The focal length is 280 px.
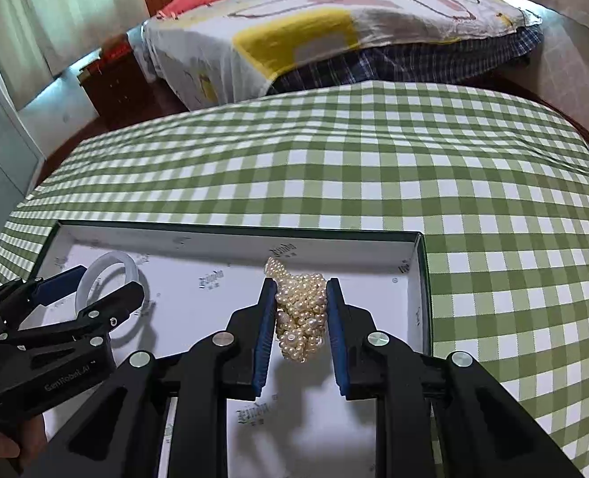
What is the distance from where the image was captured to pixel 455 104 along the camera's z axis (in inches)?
10.27

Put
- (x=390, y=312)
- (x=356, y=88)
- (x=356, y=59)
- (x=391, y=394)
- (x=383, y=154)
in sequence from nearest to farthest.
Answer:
1. (x=391, y=394)
2. (x=390, y=312)
3. (x=383, y=154)
4. (x=356, y=88)
5. (x=356, y=59)

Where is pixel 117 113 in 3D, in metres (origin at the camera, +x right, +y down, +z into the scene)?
(-1.341, -0.906, 1.579)

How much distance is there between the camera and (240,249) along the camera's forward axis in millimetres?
169

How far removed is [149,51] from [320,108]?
71.04 inches

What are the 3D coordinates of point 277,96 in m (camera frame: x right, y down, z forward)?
(-0.024, -0.188, 0.330)

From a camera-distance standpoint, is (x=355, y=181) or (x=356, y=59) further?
(x=356, y=59)

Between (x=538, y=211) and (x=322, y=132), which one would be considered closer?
(x=538, y=211)

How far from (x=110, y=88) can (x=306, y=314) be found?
2.153m

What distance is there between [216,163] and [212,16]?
24.36 inches

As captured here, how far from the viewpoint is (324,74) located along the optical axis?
40.6 centimetres

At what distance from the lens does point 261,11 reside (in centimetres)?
43.5

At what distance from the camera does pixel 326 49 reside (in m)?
0.375

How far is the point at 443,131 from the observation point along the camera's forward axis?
0.789 feet

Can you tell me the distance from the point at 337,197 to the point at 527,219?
6.00 inches

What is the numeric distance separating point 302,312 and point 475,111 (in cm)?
31.0

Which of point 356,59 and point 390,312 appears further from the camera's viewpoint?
point 356,59

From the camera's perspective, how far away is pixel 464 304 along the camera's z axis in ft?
0.451

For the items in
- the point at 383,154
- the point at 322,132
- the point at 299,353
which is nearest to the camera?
the point at 299,353

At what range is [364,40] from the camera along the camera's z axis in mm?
385

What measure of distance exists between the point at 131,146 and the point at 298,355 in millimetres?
356

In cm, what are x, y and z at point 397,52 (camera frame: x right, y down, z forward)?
(20.8, -37.5, 43.3)

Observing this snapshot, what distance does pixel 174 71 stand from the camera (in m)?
0.835
